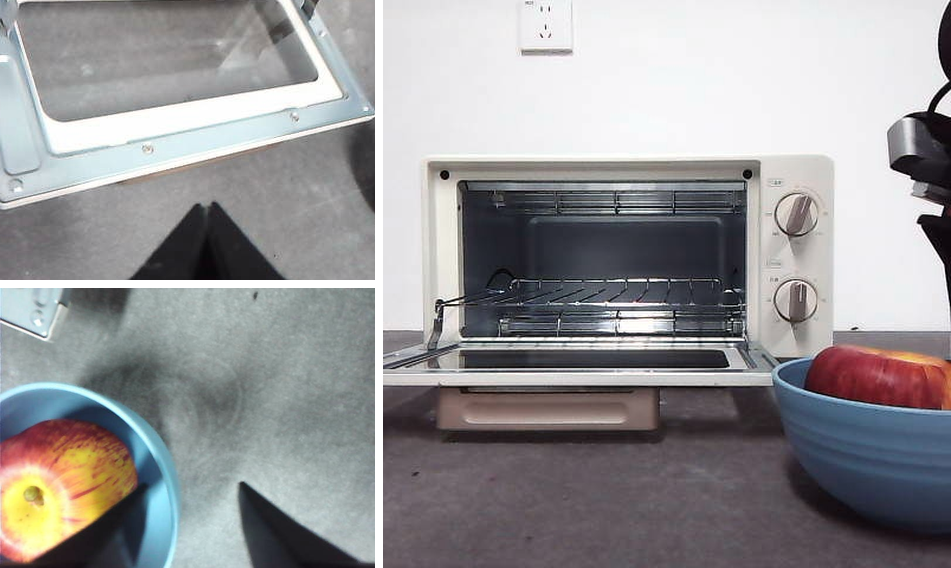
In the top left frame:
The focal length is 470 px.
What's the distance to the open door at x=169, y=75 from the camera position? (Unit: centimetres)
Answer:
37.3 cm
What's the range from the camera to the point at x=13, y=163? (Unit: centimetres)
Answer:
25.0 cm
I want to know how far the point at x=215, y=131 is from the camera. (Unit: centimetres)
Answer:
31.0 cm
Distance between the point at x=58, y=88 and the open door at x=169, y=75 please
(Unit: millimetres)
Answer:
88 mm
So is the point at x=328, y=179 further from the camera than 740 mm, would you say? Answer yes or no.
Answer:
No
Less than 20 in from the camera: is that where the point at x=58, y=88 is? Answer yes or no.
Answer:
Yes
